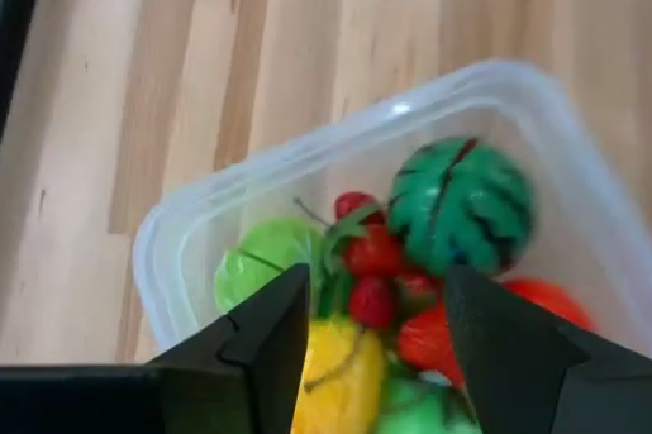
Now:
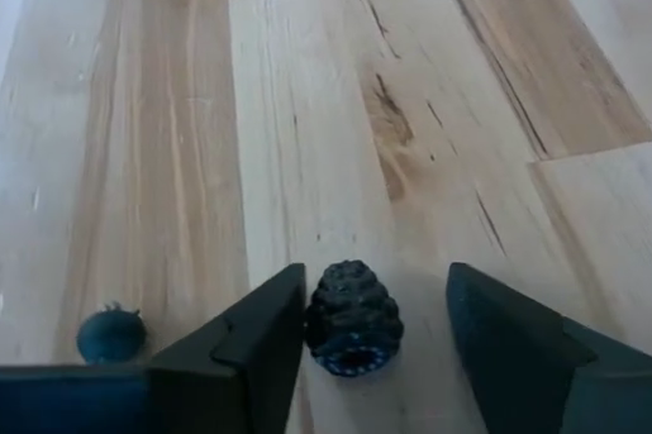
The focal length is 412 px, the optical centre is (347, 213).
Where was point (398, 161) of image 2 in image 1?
out of view
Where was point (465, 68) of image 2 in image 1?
out of view
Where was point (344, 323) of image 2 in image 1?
out of view
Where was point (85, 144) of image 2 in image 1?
[645, 152]
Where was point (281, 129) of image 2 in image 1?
out of view
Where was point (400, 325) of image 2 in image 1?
out of view
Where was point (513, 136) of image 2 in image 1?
out of view
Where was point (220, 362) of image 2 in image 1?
on the gripper
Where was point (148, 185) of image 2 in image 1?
out of view
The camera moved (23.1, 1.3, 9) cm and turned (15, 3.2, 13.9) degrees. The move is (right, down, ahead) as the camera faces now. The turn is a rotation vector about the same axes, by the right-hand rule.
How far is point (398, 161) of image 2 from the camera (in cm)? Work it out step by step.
Match in image 1: out of view, so can't triangulate
Depth ≈ 13.0 cm
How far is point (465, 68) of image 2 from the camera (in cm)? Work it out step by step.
Match in image 1: out of view, so can't triangulate
Depth ≈ 14.6 cm
